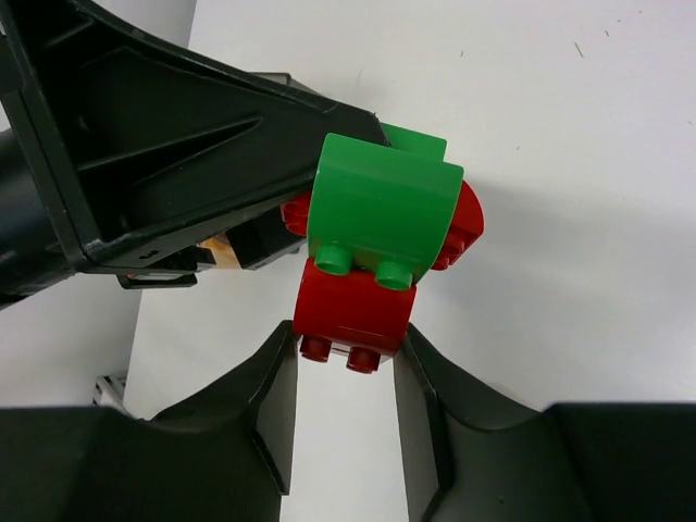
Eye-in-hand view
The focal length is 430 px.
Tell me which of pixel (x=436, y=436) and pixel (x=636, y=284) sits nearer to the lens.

Pixel (x=436, y=436)

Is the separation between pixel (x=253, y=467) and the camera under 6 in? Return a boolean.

True

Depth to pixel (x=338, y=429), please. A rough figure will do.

Approx. 15 in

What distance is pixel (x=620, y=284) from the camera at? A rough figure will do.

Approx. 10 in

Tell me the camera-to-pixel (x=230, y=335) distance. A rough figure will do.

Approx. 20 in

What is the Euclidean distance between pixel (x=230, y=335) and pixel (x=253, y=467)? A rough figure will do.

Approx. 18 in

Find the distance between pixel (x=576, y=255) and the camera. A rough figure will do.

Approx. 11 in

